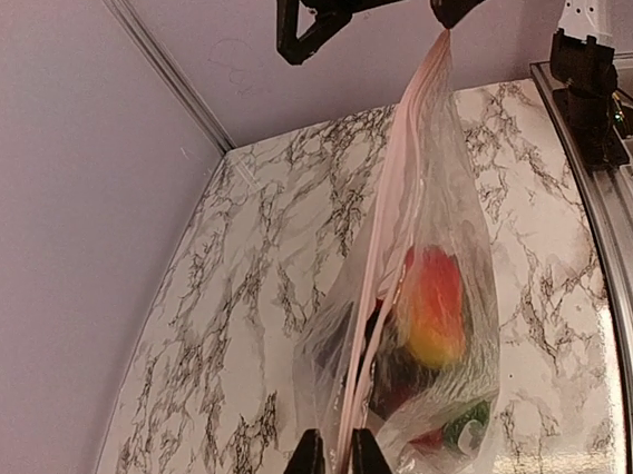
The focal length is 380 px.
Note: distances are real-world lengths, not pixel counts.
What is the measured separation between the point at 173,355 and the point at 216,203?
336mm

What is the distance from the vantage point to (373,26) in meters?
0.618

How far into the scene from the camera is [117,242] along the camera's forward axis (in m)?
0.633

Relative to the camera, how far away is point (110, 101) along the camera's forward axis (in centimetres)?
64.2

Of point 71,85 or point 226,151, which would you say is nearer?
point 71,85

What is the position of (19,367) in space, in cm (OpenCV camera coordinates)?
(-45.6, 19.3, 42.6)

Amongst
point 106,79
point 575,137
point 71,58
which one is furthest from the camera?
point 106,79

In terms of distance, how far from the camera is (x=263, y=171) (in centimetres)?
75.3

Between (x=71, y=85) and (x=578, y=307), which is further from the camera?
(x=71, y=85)

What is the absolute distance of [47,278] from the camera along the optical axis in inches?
19.67

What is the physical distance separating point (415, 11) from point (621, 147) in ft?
1.362

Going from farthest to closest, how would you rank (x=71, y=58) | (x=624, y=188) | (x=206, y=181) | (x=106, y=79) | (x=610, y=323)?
(x=206, y=181)
(x=106, y=79)
(x=71, y=58)
(x=624, y=188)
(x=610, y=323)

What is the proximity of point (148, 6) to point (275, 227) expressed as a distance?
565mm

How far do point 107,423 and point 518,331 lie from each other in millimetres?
644

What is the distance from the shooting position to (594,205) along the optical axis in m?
0.372

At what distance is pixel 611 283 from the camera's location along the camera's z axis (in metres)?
0.311

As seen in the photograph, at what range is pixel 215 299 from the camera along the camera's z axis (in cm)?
57.9

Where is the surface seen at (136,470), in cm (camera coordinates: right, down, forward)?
(-27.0, 33.8, 43.6)

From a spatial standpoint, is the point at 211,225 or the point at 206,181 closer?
the point at 211,225

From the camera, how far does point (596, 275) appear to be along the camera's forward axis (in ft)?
1.068

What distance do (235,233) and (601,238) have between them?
1.869ft

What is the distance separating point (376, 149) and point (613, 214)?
1.296 ft

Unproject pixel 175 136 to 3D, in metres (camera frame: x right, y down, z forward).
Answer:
(-0.318, -0.227, 0.789)
